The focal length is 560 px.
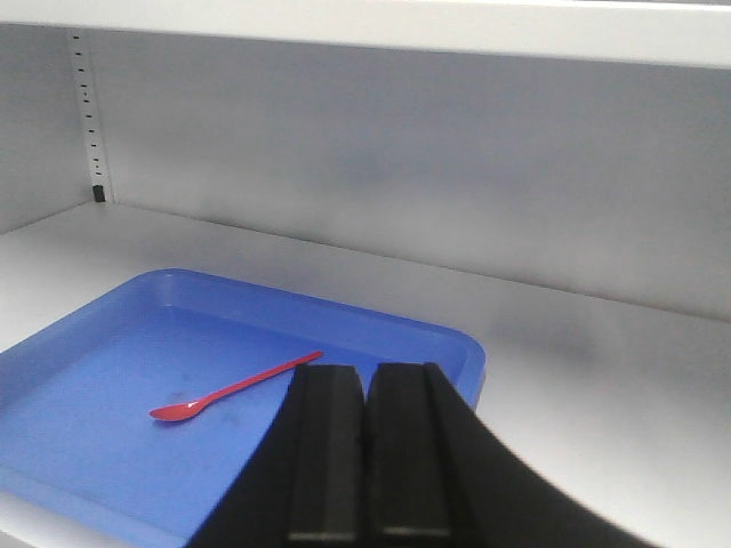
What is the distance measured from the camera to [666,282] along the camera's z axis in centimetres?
56.6

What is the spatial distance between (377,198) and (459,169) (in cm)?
10.2

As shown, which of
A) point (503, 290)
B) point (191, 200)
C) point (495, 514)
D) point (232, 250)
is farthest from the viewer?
point (191, 200)

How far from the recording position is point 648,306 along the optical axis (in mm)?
580

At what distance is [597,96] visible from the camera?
528mm

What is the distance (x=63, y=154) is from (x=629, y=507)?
740 mm

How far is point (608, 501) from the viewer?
0.348m

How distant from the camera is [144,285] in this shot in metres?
0.520

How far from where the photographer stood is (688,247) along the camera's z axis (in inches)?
21.51

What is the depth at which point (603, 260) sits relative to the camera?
0.581m

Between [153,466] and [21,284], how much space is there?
32.2 centimetres

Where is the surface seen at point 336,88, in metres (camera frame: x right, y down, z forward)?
(-0.030, -0.181, 0.620)

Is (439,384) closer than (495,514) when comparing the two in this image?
No

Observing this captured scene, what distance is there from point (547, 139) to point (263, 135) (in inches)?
12.71

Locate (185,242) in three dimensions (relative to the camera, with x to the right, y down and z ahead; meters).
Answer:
(-0.214, -0.015, 0.682)

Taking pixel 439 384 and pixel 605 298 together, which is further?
pixel 605 298

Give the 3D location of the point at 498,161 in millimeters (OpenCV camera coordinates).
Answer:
(137, -96, 584)

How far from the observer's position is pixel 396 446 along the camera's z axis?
0.301 feet

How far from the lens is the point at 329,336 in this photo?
485mm

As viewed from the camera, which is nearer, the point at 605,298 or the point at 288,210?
the point at 605,298

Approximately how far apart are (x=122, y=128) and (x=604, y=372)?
2.102 feet

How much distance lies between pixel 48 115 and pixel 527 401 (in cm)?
65.5

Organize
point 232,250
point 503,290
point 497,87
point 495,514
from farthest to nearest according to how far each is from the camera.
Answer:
1. point 232,250
2. point 503,290
3. point 497,87
4. point 495,514
